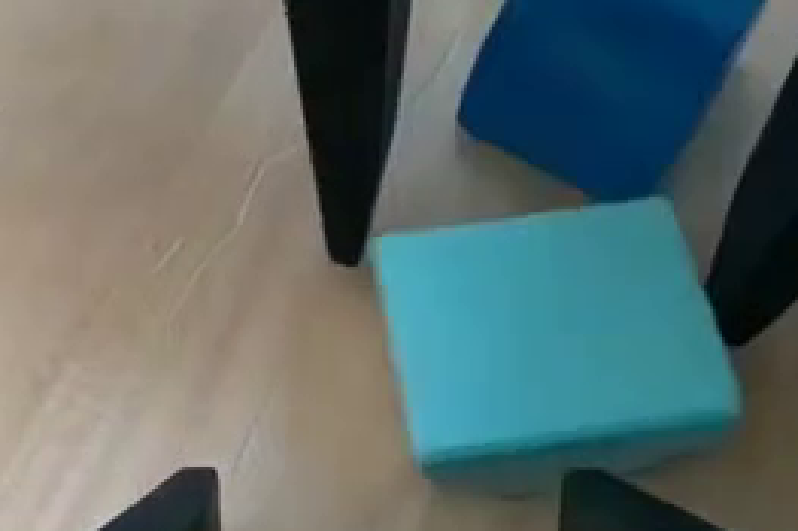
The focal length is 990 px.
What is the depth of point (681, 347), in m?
0.108
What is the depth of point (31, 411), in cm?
12.3
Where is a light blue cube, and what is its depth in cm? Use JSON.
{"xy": [556, 341], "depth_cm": 10.9}
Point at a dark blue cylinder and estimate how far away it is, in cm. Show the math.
Location: (611, 50)
Edge pixels: (502, 10), (706, 111)
Apparent size = sqrt((706 - 502)**2 + (111 - 10)**2) = 228 px
Actual size ~ 2.9 cm
Distance from the camera = focal length * actual size / apparent size = 990 * 2.9 / 228 = 12.6 cm
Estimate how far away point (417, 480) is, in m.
0.119
